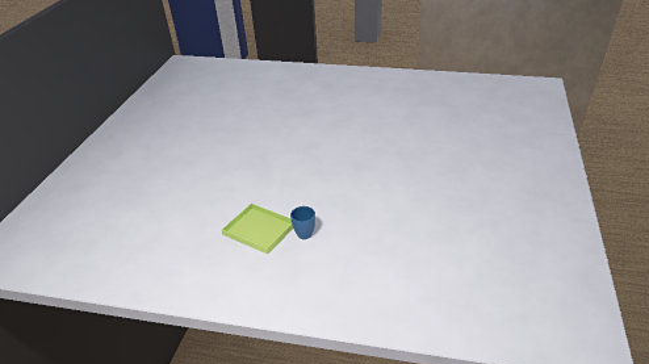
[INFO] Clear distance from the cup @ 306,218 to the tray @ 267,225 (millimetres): 10
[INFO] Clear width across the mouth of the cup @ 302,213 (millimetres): 40
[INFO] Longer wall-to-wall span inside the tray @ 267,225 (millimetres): 104
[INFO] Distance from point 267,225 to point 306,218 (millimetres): 82
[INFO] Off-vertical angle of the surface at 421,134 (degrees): 90
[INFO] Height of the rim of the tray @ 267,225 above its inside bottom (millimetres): 12
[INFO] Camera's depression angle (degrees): 37
